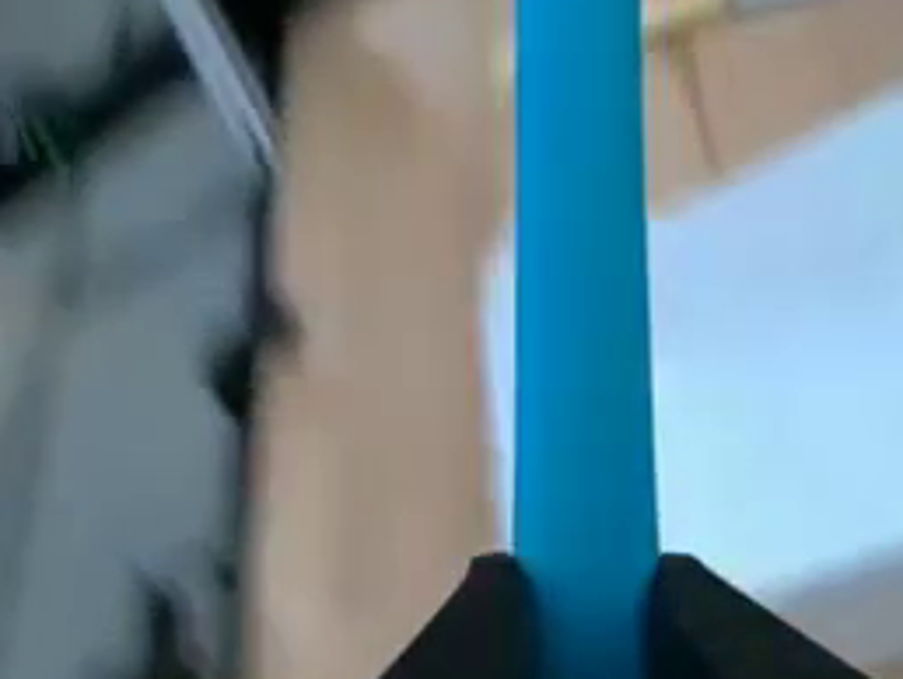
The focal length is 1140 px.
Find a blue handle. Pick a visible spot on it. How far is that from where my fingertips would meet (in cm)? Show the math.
Where the fingertips would meet: pixel (580, 602), depth ≈ 10.9 cm
Blue handle: pixel (586, 519), depth ≈ 10.0 cm
Forward = object depth − fingertip depth = 10.0 − 10.9 = -0.9 cm
Right of the fingertips ≈ 0.0 cm
Down from the fingertips ≈ -0.9 cm
Distance = √(forward² + right² + down²) = √((-0.9)² + 0.0² + (-0.9)²) = 1.3 cm
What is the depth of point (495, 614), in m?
0.091
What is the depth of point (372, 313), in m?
0.495
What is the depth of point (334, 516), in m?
0.454
